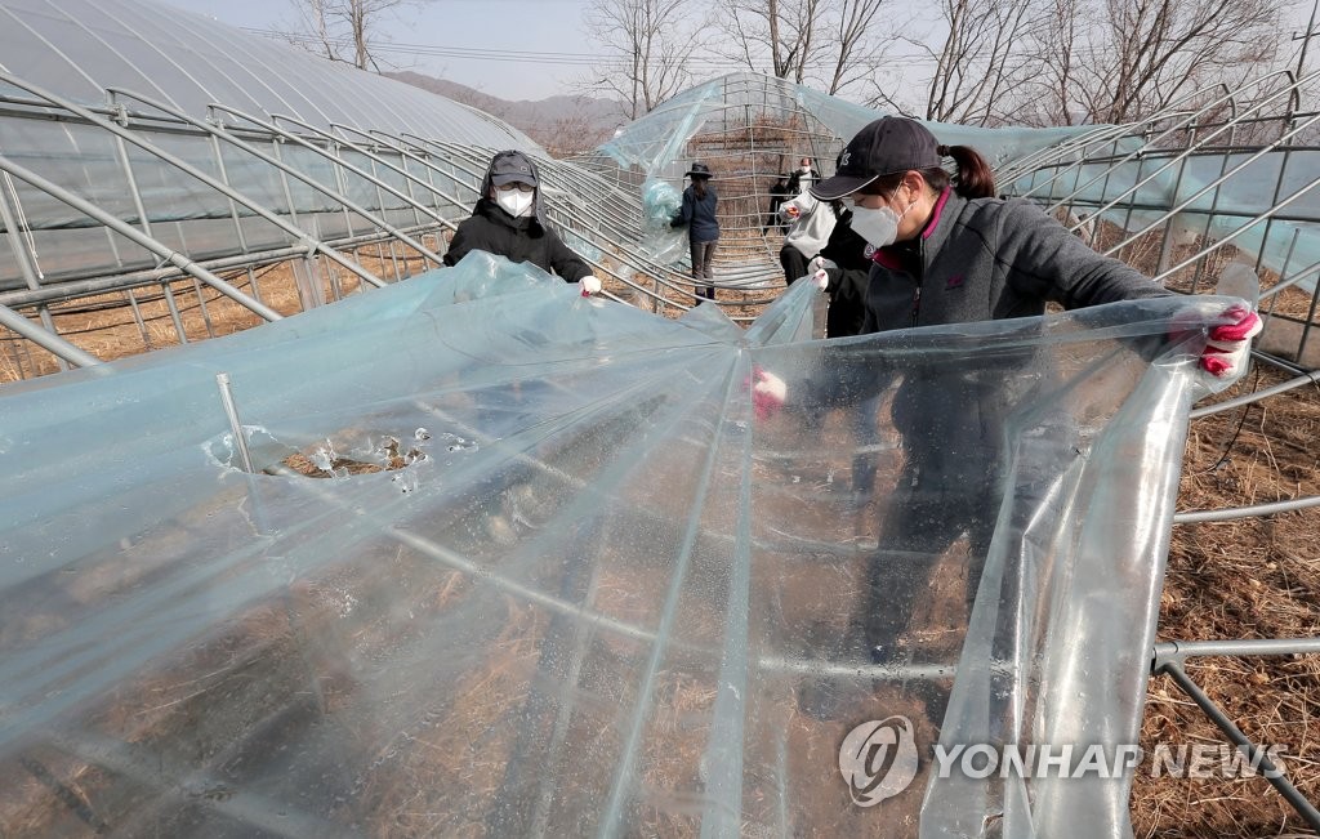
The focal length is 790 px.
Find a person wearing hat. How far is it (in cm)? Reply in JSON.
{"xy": [957, 286], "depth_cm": 162.1}
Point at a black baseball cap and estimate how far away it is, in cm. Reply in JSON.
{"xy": [879, 156], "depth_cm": 157.9}
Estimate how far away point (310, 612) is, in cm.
104.8
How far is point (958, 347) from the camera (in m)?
1.375
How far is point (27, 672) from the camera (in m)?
0.918
